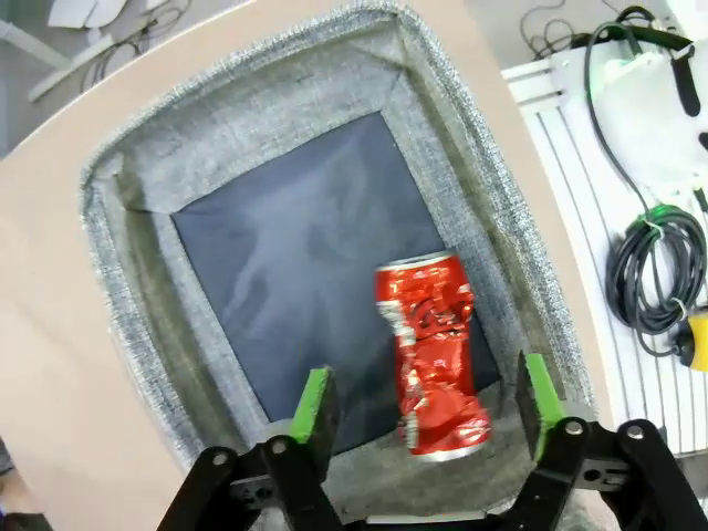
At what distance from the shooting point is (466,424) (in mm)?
208

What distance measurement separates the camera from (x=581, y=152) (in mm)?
387

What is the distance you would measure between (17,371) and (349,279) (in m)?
0.335

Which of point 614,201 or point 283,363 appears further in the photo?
point 614,201

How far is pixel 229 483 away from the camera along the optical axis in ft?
0.294

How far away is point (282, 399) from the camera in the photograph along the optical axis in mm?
262

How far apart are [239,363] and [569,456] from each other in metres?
0.226

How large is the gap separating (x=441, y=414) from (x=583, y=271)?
29.1cm

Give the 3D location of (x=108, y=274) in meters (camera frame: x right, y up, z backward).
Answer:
(-0.138, -0.002, -0.197)

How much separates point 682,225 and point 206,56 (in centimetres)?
52.3

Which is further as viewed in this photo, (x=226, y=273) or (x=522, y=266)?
(x=226, y=273)

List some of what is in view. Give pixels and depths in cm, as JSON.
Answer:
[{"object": "red can", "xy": [431, 354], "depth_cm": 21.9}]

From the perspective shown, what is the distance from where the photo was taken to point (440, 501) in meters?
0.214

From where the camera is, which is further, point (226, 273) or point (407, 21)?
point (226, 273)

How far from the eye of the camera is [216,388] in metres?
0.255

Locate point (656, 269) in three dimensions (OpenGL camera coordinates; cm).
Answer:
(35.9, 0.2, -38.0)

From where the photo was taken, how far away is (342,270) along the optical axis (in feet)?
0.849

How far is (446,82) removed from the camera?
0.183 metres
